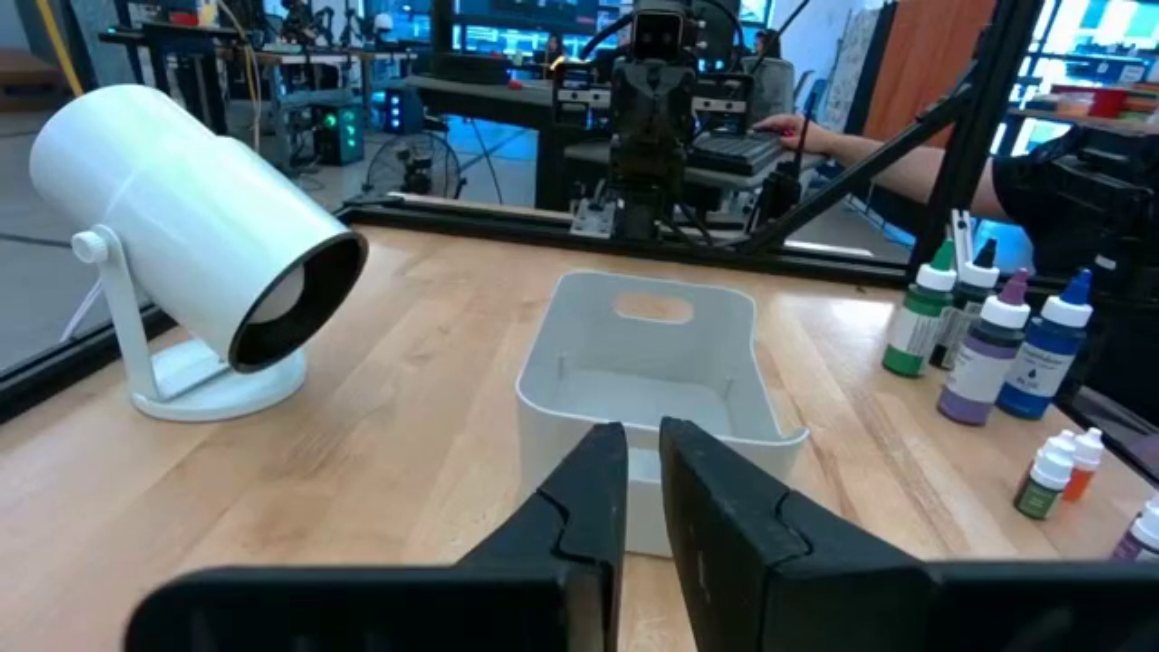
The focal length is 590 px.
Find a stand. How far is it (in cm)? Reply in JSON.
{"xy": [187, 388], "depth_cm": 37.2}
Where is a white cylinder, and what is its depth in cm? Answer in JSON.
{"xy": [227, 234], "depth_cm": 31.5}
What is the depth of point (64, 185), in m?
0.318
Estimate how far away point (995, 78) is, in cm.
63.9
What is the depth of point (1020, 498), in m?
0.360
